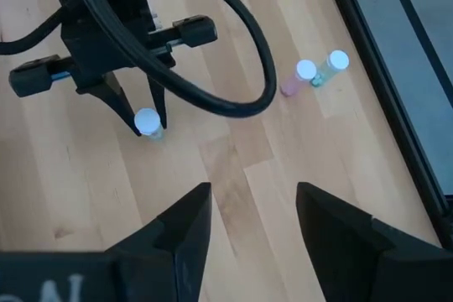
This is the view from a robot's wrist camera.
Q1. If a laser pointer held at the white cap seen at x=147, y=121 put its dot on the small bottle seen at x=305, y=67, in which direction across the image was it shining, right or left?
A1. right

Q2. If the white cap seen at x=147, y=121 is pushed straight away from the small bottle seen at x=305, y=67, which way does the white cap seen at x=147, y=121 slide in the image, left or right?
A2. left

Q3. Were the photo printed and hung upside down on a wall, which of the white cap seen at x=147, y=121 or the small bottle seen at x=305, y=67 would be seen nearer the ceiling?
A3. the white cap

